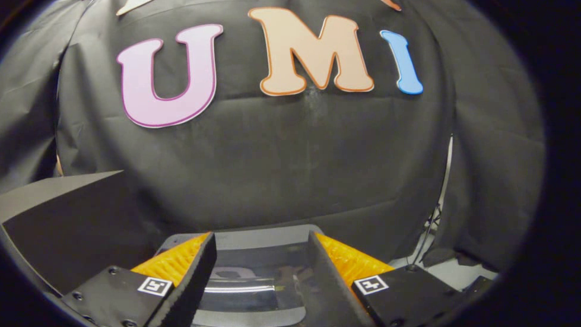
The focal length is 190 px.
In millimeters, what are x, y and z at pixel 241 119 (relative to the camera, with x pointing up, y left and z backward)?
(118, 112, -432)

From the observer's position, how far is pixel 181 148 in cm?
41.3

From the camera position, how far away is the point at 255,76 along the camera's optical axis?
40.8 cm

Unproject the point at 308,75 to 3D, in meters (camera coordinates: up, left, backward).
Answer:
(0.245, -0.049, -0.426)

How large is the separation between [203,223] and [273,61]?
19.88 inches

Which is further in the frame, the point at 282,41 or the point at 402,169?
the point at 402,169

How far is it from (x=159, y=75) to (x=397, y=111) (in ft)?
2.24

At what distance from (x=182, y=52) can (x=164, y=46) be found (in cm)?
6.4

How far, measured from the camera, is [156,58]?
1.096 feet

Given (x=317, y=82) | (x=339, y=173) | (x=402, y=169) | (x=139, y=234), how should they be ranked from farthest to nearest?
(x=402, y=169), (x=339, y=173), (x=317, y=82), (x=139, y=234)

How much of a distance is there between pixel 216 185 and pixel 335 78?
1.423ft

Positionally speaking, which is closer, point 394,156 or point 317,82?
point 317,82

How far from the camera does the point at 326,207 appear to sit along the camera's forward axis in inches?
21.32

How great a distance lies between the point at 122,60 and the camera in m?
0.30

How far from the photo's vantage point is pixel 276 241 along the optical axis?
37.8cm

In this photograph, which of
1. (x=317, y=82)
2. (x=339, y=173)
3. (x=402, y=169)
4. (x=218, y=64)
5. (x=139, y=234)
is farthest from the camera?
(x=402, y=169)

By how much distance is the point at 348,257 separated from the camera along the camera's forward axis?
104mm

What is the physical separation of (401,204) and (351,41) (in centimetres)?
63.8

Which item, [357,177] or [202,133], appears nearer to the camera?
[202,133]

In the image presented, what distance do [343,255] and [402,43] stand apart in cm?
77.3

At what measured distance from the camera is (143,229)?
11.85 inches

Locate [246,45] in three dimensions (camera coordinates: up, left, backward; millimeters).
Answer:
(328, 96, -378)

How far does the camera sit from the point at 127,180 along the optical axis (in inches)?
15.07
